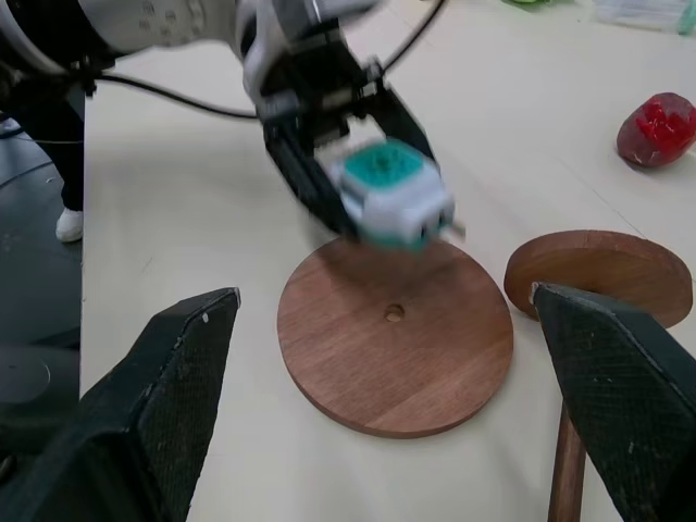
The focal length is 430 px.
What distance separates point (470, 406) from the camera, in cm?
22.4 cm
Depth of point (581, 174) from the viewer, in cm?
36.1 cm
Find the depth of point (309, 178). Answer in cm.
21.6 cm
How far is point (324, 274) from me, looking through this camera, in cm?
27.7 cm
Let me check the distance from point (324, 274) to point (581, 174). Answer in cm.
24.3 cm
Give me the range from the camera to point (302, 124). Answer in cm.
22.8 cm
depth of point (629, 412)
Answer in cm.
6.9 cm
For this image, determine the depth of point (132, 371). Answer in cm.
6.4 cm
